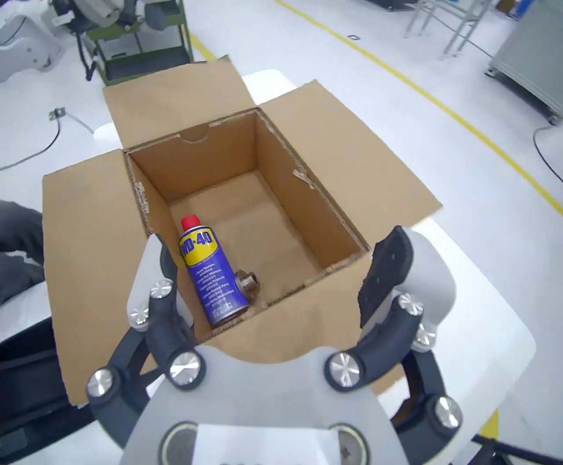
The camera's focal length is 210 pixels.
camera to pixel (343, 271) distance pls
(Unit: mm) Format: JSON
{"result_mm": 243}
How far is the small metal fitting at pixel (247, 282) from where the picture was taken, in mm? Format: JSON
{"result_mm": 337}
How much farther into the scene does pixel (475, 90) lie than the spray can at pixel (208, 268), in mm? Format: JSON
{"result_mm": 1618}
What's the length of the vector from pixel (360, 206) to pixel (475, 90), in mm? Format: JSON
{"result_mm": 2967}
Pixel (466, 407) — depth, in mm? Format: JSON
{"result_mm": 307}
